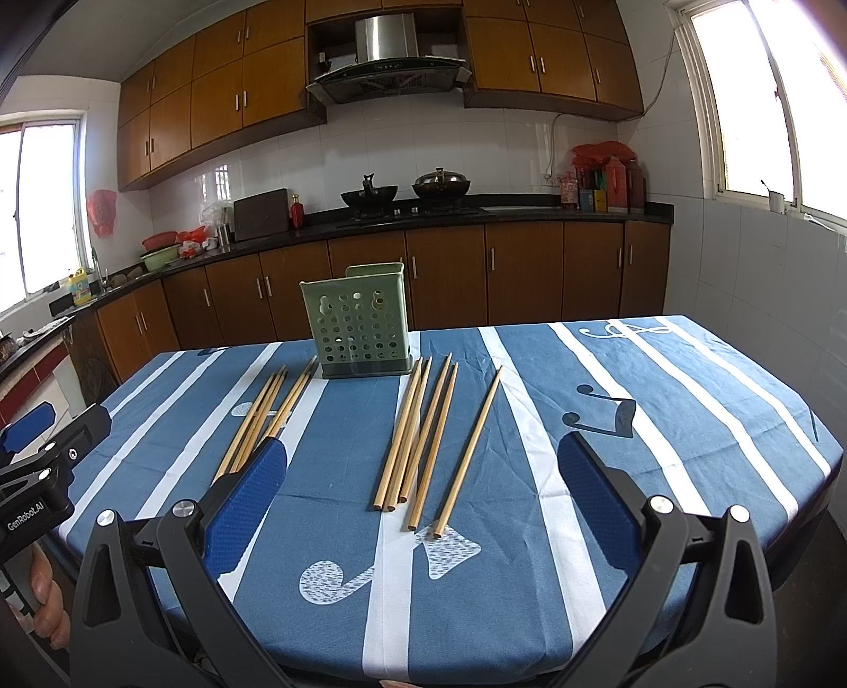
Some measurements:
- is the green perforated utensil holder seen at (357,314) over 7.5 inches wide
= no
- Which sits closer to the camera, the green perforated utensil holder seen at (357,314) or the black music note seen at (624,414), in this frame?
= black music note
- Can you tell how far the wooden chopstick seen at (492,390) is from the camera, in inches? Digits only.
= 15.5
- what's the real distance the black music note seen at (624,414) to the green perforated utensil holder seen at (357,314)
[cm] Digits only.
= 35.5
